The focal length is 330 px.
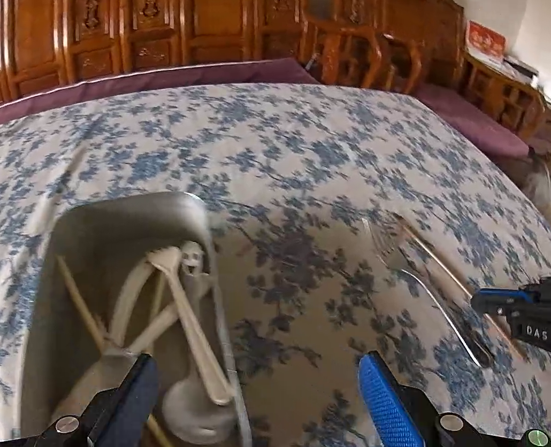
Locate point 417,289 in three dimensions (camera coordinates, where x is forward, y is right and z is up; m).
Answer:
(0.274, 0.129, -0.056)

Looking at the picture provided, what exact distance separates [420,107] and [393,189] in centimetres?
41.2

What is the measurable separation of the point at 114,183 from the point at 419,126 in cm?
53.3

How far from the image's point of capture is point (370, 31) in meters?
0.72

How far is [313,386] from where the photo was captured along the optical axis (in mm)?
200

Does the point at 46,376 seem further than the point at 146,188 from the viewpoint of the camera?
No

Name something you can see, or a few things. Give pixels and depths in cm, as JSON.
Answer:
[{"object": "metal fork", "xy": [427, 282], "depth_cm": 28.2}, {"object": "metal tray", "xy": [132, 229], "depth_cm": 25.8}]

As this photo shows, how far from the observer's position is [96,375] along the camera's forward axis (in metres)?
0.16

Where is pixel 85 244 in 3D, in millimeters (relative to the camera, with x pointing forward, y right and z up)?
(243, -158, -13)

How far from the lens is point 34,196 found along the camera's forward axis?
1.048ft

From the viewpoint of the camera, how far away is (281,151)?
0.42 metres

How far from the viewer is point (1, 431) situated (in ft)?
0.44

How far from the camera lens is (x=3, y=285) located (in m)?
0.22

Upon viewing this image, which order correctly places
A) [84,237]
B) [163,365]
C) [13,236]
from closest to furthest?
1. [163,365]
2. [84,237]
3. [13,236]

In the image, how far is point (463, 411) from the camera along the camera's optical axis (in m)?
0.19

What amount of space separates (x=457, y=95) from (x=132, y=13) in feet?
4.49

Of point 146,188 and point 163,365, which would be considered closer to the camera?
point 163,365

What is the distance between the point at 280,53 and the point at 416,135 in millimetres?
848
